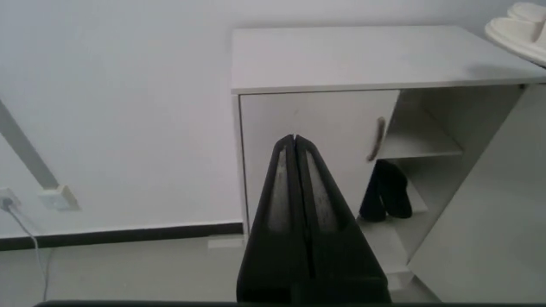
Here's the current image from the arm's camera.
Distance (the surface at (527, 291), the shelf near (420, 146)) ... 0.339 m
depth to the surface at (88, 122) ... 0.674 m
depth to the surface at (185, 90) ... 0.647 m
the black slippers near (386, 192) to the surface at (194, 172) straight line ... 0.530 m
